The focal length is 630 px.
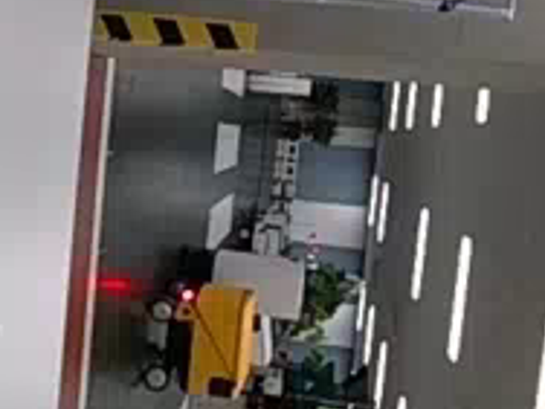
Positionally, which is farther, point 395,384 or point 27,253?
point 395,384

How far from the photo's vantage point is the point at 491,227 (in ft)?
18.994

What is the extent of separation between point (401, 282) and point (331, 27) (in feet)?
27.237

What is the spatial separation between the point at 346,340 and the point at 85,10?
1300.9 centimetres

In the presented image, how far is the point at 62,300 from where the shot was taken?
604mm

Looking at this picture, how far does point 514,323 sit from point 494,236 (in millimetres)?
980

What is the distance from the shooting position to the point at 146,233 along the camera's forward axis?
4.248 meters

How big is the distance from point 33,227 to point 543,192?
4.592m

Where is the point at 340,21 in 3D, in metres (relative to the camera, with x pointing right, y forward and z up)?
(0.225, 2.069, 0.609)

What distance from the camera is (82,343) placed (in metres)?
3.177

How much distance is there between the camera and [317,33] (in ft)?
6.821

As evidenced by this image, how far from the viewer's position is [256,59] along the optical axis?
2.380 meters

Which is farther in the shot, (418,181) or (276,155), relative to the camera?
(276,155)

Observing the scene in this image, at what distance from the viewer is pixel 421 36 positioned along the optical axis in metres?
2.057

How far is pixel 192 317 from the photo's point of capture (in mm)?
4466

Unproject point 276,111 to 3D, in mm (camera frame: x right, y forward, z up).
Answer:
(77, 12942, 1931)

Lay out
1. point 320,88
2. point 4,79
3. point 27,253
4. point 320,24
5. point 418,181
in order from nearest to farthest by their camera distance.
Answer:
1. point 4,79
2. point 27,253
3. point 320,24
4. point 418,181
5. point 320,88

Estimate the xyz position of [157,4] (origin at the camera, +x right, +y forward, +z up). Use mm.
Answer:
(-394, 2095, 688)

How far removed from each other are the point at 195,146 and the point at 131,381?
7.241 ft

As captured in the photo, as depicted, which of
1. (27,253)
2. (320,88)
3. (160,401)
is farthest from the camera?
(320,88)

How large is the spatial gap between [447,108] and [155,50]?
6359 millimetres

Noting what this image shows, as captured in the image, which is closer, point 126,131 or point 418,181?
point 126,131

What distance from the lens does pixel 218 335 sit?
4.495 meters
